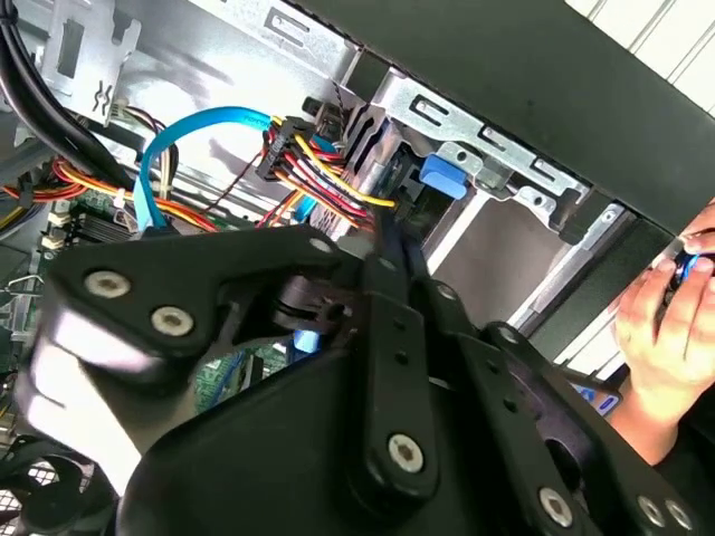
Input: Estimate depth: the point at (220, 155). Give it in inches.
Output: 12.0
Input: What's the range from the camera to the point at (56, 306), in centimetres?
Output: 6.5
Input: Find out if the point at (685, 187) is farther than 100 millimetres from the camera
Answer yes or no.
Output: Yes.
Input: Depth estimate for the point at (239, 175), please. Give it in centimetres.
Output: 31.4
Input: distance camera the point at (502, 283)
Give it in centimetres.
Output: 22.9
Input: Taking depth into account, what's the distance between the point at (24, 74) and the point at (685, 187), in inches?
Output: 9.2
